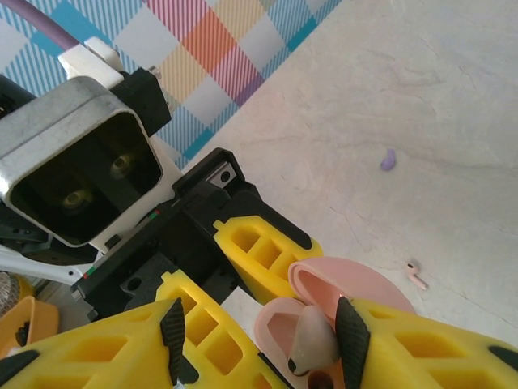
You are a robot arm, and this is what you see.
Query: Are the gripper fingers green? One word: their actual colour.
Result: Yellow
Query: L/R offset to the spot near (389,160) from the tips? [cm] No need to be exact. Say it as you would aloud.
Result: eighteen centimetres to the right
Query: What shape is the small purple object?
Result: It is a small, slightly curved shape, a bit like a bean.
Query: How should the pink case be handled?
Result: Hold it gently by its outer shell, without forcing the lid's hinge.
